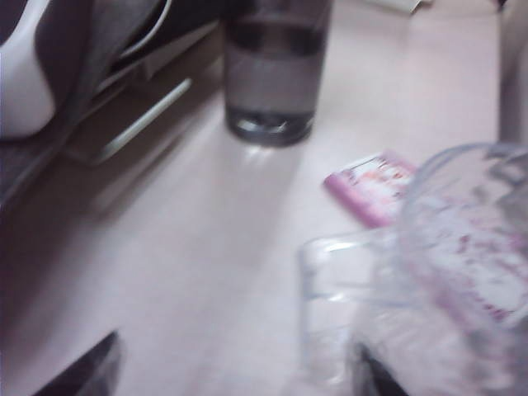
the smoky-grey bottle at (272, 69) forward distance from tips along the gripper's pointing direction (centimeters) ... 18.1
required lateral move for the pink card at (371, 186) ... right
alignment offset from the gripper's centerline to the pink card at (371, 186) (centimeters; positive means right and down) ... 7.2, 2.9
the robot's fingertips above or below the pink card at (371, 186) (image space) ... below
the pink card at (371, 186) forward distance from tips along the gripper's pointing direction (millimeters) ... 149
